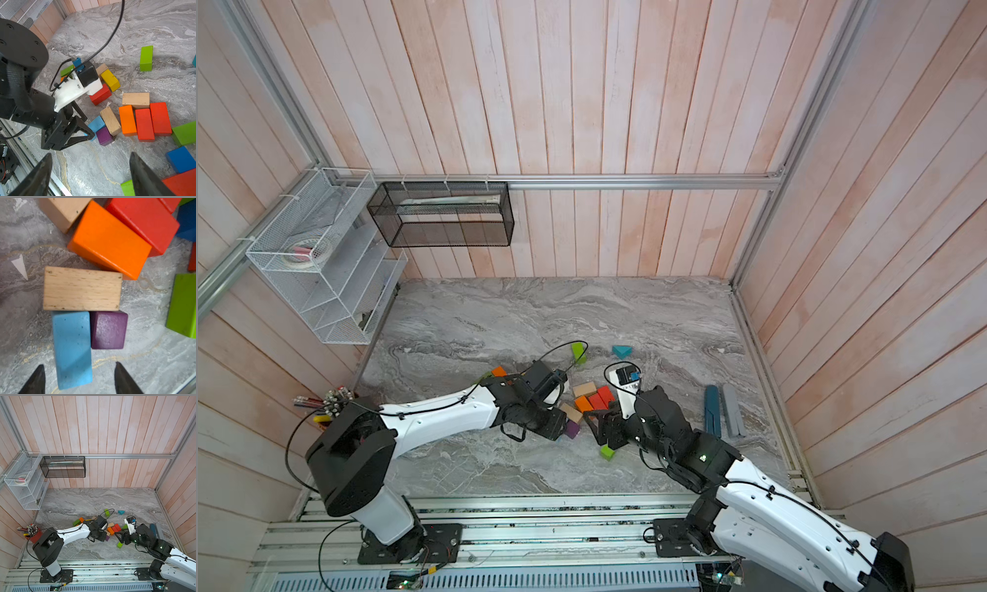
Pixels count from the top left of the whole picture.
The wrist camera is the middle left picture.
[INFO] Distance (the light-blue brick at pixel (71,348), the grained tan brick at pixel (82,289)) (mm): 43
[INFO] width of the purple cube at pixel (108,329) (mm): 30
